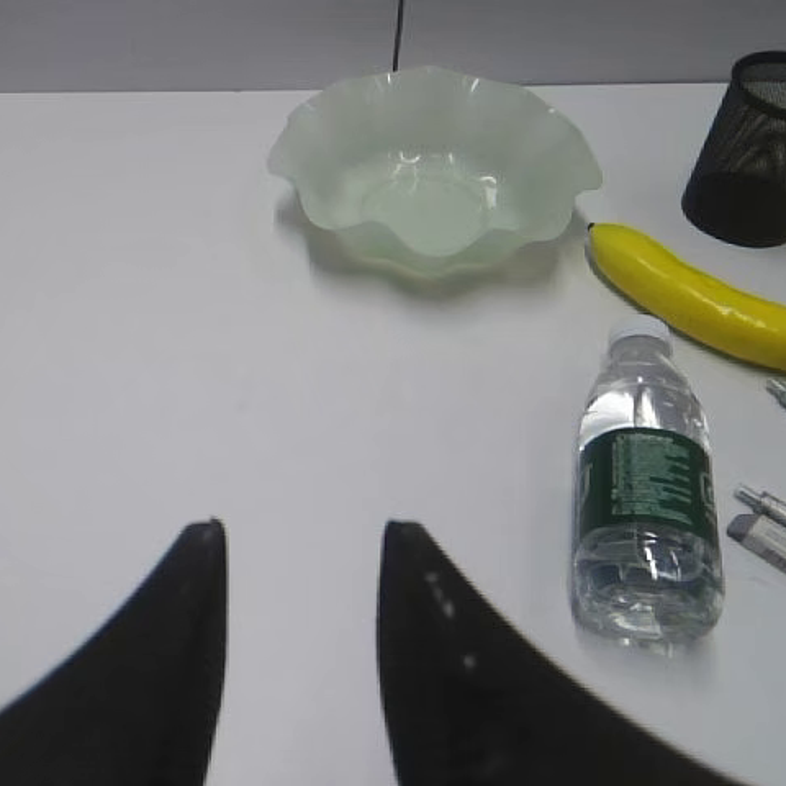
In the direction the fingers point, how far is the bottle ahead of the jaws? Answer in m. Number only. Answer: 0.20
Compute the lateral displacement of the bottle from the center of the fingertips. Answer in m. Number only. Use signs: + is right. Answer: +0.15
